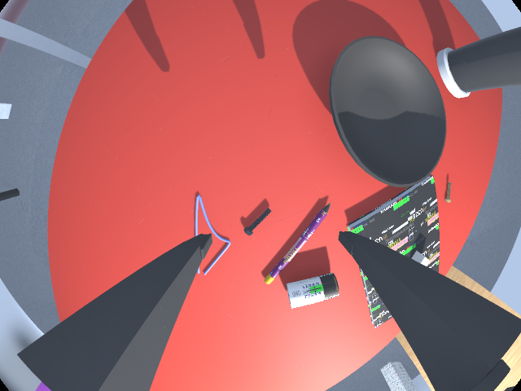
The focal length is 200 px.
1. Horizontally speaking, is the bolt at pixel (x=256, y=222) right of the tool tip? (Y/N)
N
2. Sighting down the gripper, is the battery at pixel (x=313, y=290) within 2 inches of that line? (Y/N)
N
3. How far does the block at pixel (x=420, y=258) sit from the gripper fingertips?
9.6 inches
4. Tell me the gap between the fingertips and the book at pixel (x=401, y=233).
8.0 inches
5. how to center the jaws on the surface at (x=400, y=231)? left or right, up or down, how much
6.9 inches to the right, 1.5 inches down
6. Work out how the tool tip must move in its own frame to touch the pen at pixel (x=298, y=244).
1.3 inches to the right, 1.9 inches down, 3.3 inches forward
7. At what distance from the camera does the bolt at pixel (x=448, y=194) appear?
8.5 inches
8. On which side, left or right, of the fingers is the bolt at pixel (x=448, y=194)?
right
